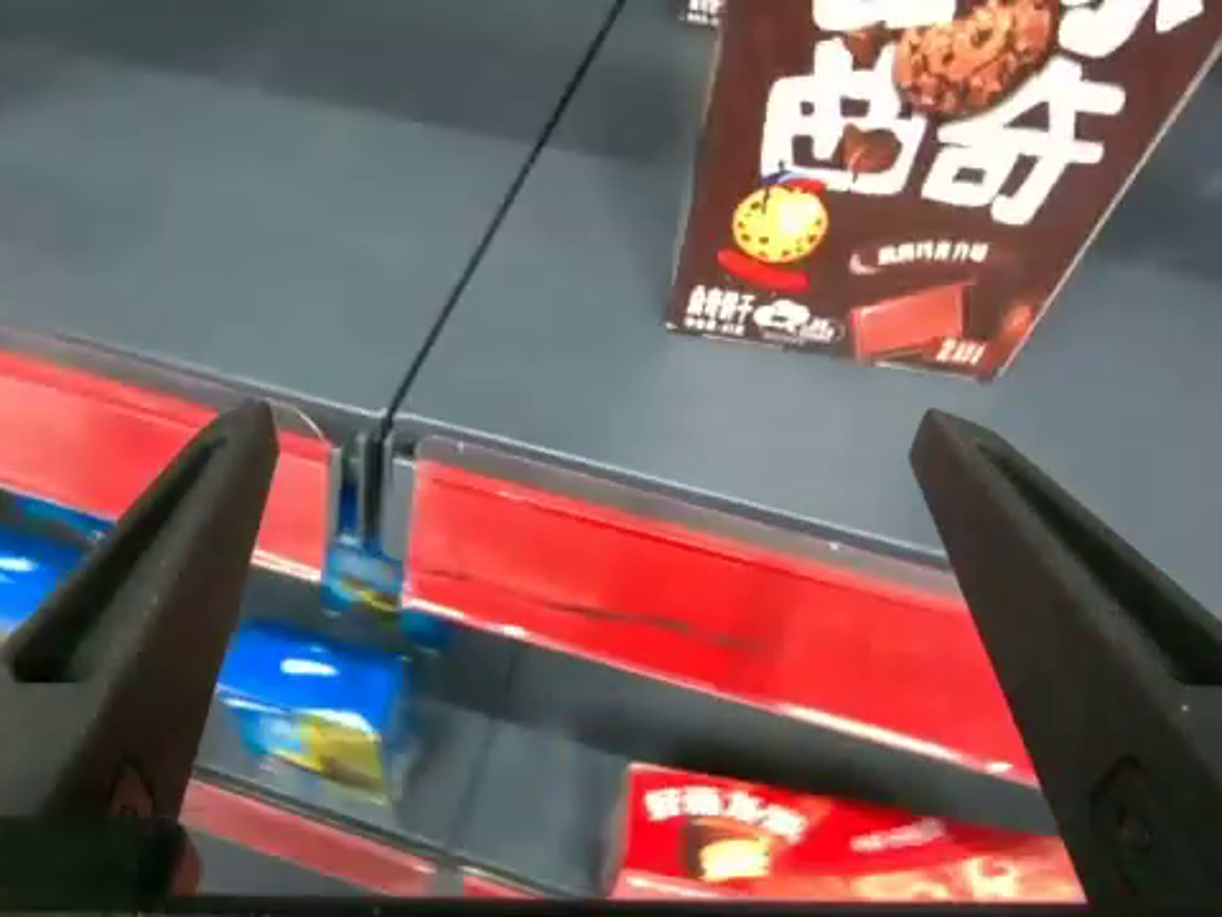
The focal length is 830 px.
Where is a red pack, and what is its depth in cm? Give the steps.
Location: (716, 839)
Opposite edges: (617, 831), (1037, 837)
Span in pixels = sqrt((1037 - 617)**2 + (837 - 831)**2) = 420 px
True span ~ 23.1 cm
Depth = focal length * true span / span in pixels = 830 * 23.1 / 420 = 45.6 cm
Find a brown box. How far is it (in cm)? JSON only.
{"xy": [933, 131], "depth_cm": 18.7}
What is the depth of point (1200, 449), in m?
0.225
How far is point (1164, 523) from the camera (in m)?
0.209
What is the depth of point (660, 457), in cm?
21.1
